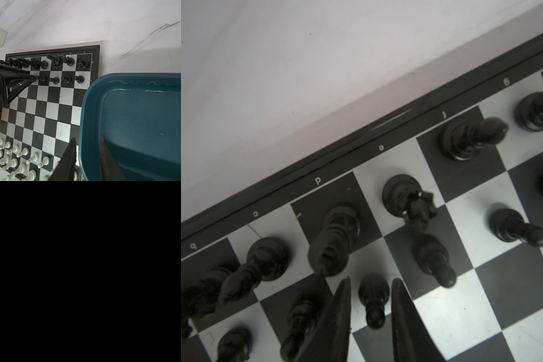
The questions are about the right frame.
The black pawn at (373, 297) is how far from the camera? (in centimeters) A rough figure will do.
approx. 9 centimetres
